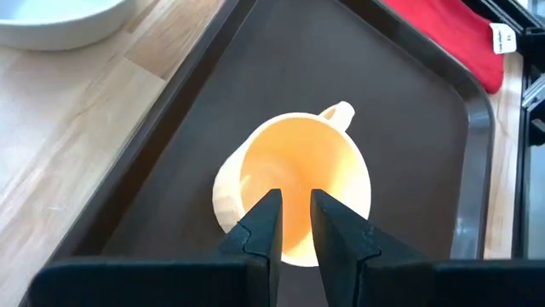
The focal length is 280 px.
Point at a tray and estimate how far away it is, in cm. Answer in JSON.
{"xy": [290, 55], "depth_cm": 28.7}
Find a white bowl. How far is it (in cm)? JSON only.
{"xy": [44, 25], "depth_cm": 15.1}
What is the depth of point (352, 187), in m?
0.177
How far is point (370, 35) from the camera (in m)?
0.340
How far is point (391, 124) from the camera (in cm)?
31.8
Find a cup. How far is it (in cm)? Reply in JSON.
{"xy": [298, 156], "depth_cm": 21.2}
